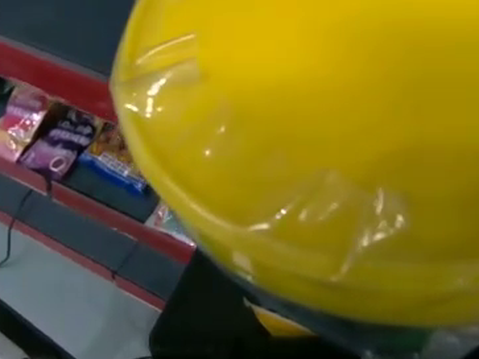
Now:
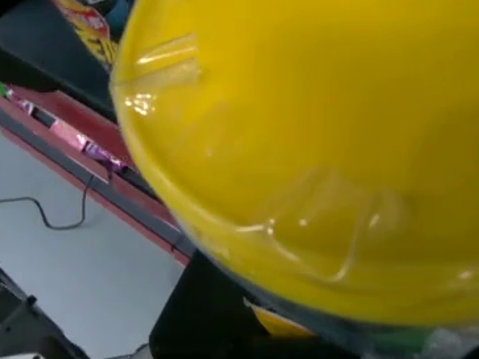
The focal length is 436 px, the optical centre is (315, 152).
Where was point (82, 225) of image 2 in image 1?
[6, 263]
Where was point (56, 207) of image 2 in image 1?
out of view
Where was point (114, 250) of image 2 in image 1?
[45, 286]
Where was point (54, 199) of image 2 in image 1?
out of view
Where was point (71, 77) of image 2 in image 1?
[25, 35]
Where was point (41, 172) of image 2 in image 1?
out of view
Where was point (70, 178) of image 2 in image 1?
out of view
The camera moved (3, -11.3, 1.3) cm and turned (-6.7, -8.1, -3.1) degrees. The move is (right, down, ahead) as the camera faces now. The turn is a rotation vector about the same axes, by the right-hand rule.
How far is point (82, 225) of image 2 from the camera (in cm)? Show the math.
In image 1: (6, 263)
Lens distortion: small
Corrected for the turn = (6, 263) rotated by (6.7, 8.1, 3.1) degrees = (92, 190)
Parallax in y = 190 - 225 = -35 px
Pixels from centre = 190 - 152 = 38 px
Depth = (focal length * move down - pixels from centre * move ahead) / parallax = (436 * (-11.3) - 38 * 1.3) / (-35) = (-4926.8 - 49.4) / (-35) = -4976.2 / (-35) = 142.2 cm
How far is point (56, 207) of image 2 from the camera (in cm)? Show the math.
In image 1: out of view, so can't triangulate
Depth ~ 145.1 cm
